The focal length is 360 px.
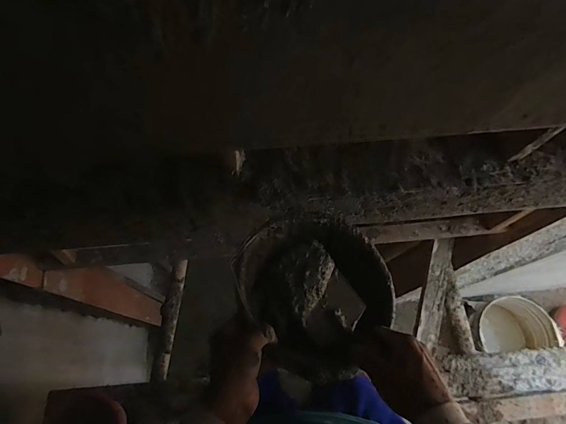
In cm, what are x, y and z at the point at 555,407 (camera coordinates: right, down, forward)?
(95.8, 68.6, 127.1)

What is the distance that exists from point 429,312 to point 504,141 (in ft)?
2.437

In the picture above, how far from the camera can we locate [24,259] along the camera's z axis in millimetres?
995

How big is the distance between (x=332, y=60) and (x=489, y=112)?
26.9 cm

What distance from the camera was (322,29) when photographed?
1.179ft

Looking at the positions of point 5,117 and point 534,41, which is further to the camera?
point 5,117

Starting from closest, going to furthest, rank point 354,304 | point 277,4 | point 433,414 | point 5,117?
point 277,4
point 433,414
point 354,304
point 5,117

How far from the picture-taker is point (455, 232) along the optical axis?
50.68 inches

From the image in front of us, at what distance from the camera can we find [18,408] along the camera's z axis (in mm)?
1340

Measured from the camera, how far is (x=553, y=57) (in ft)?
1.420

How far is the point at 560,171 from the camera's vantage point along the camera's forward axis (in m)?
0.785

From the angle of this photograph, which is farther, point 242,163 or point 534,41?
point 242,163

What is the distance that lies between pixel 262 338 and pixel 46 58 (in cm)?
57.2

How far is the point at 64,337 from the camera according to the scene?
1522 mm

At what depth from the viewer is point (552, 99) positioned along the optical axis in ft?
1.677

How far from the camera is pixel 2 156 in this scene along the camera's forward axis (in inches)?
25.98

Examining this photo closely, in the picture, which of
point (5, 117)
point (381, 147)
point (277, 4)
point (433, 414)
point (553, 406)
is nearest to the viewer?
point (277, 4)

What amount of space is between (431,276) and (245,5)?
1.281 m

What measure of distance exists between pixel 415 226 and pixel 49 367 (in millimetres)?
1546

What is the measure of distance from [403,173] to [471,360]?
91.2 centimetres

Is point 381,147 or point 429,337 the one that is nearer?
point 381,147

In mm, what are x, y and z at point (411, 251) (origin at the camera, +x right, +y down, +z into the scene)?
(794, 241, 2236)

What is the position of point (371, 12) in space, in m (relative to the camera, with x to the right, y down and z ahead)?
(0.085, -0.192, 0.348)
